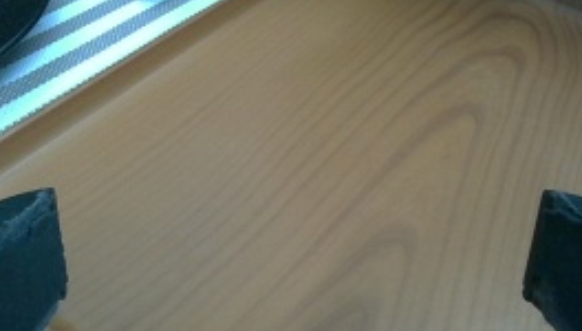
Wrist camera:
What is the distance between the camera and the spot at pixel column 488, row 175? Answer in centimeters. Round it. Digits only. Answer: 22
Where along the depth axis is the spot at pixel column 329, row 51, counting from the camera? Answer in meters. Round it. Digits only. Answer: 0.27
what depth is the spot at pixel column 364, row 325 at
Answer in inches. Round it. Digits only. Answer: 6
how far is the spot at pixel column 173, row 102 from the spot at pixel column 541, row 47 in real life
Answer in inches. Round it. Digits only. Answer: 9
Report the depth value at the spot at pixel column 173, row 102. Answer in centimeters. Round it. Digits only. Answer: 22
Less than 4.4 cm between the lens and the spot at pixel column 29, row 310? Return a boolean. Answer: False
